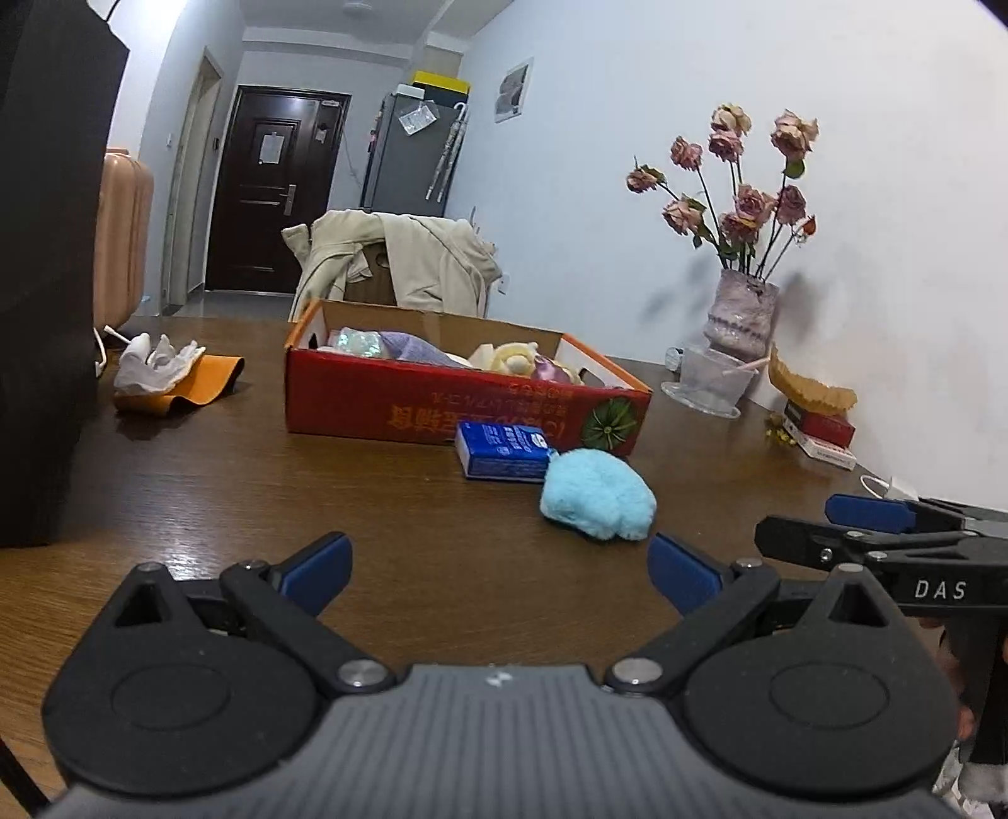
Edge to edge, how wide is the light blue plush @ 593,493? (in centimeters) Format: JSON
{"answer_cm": 8.3}
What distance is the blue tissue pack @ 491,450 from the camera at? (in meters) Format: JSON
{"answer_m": 0.356}
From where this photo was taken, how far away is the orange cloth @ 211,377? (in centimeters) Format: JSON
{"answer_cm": 38.6}
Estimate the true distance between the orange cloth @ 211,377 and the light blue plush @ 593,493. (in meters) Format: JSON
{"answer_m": 0.357}
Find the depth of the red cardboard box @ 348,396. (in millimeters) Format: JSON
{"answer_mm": 356}
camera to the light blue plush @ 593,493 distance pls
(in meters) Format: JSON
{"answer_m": 0.314}
